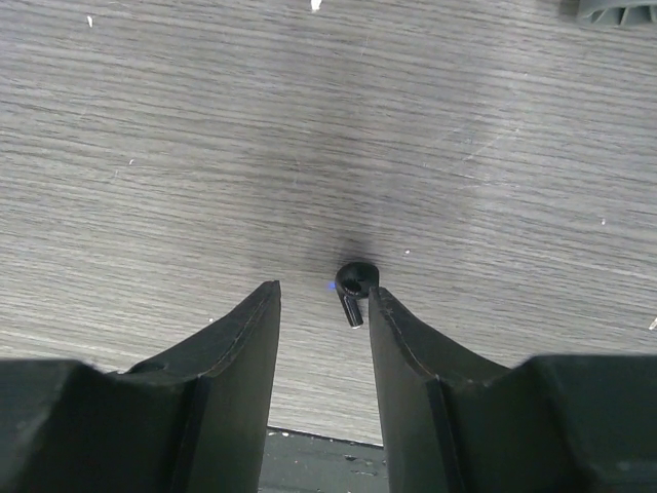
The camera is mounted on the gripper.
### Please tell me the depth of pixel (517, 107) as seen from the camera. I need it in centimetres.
I'd estimate 14.2 centimeters.

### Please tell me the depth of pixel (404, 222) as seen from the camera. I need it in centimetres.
I'd estimate 16.1 centimeters.

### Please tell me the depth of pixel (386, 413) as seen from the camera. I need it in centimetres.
I'd estimate 10.4 centimeters.

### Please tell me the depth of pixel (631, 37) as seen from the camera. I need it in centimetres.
I'd estimate 13.2 centimeters.

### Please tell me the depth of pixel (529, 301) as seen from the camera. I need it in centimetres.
I'd estimate 17.0 centimeters.

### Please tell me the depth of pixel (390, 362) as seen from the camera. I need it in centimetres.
I'd estimate 9.5 centimeters.

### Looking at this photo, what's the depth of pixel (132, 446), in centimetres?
The depth is 4.7 centimeters.

